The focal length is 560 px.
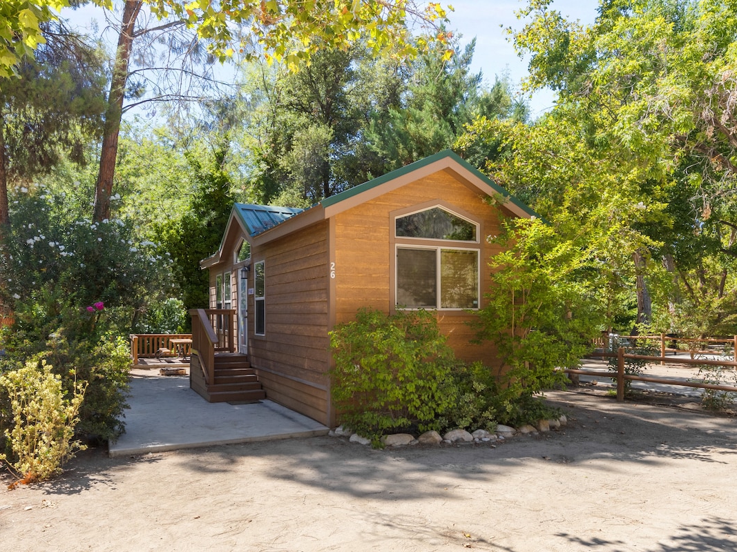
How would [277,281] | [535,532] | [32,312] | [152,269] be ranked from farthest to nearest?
[152,269] → [277,281] → [32,312] → [535,532]

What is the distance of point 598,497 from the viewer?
16.4 ft

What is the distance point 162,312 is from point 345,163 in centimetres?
994

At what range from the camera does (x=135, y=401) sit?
10.3 metres

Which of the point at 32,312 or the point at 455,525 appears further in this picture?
the point at 32,312

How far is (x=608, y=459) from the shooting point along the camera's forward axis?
6368 millimetres

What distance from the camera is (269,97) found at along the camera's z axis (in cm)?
2755

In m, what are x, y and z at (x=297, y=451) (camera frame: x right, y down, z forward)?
(-0.84, 2.09, 6.69)

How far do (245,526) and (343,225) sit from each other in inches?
177

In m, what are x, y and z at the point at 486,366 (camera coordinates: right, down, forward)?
(1.81, 1.39, 8.60)

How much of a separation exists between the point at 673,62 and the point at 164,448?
463 inches

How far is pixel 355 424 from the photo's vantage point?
24.3 ft

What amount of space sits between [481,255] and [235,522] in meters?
5.82

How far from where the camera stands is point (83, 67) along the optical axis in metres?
12.6

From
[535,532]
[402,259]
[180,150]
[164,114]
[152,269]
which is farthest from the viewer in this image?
[180,150]

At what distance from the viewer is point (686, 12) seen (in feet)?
49.7

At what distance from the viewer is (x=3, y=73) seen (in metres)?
5.66

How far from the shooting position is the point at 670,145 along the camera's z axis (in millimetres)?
13037

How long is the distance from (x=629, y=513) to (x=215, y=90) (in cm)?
1501

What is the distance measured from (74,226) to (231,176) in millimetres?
19224

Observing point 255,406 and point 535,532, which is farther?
point 255,406

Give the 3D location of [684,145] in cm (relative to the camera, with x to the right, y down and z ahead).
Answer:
(764, -317, 1358)

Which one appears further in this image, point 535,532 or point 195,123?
point 195,123
